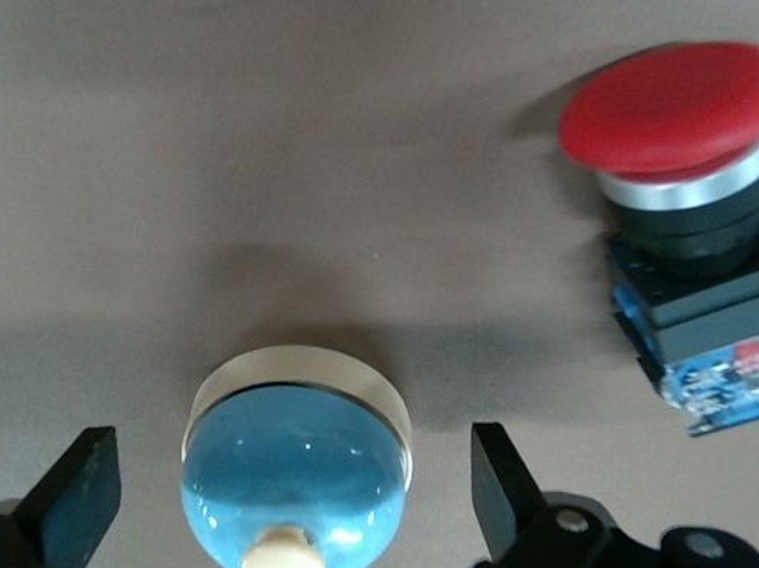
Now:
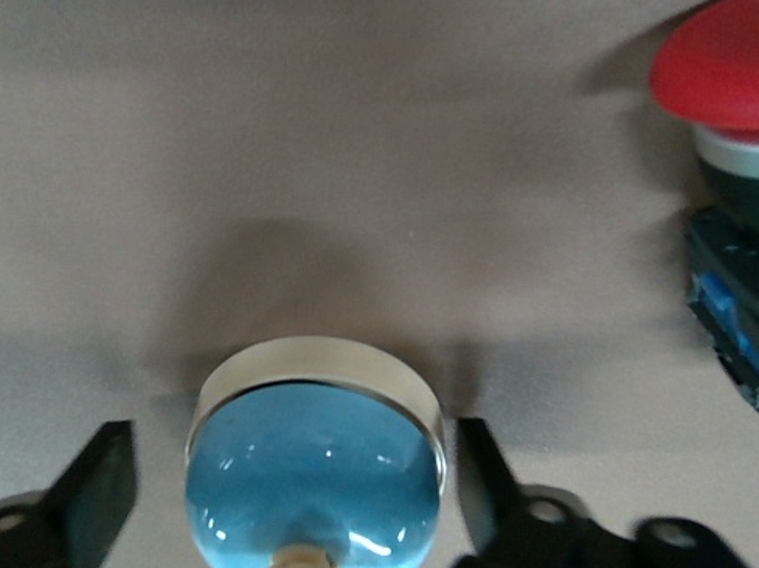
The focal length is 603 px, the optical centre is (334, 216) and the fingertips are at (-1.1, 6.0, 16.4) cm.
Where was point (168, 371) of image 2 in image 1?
[167, 376]
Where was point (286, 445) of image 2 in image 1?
[270, 439]
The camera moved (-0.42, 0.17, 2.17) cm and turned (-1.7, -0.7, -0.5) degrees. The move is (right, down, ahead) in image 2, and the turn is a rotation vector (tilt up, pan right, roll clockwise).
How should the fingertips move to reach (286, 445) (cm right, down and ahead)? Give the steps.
In image 1: (270, 439)
Lens distortion: small
Corrected for the turn = (270, 439) rotated by (1.7, 0.7, 0.5) degrees = (276, 418)
Parallax in y = 418 − 445 = -27 px
Pixels from centre = 418 − 216 = 202 px
Depth = (focal length × move down − pixels from centre × move ahead) ÷ parallax = (603 × 0.17 − 202 × 2.17) ÷ (-27) = (102.51 − 438.34) ÷ (-27) = -335.83 ÷ (-27) = 12.4 cm
Right of the camera = (x − centre x) × depth ÷ focal length = (286 − 334) × 12.4 ÷ 603 = -1.0 cm
Down from the camera = (y − centre y) × depth ÷ focal length = (445 − 216) × 12.4 ÷ 603 = 4.7 cm
From the fingertips = (right, down, depth) − fingertips = (-1.0, 4.7, 12.4) − (-1.1, 6.0, 16.4) = (0.1, -1.3, -4.0) cm
Is that point where the fingertips would close? maybe
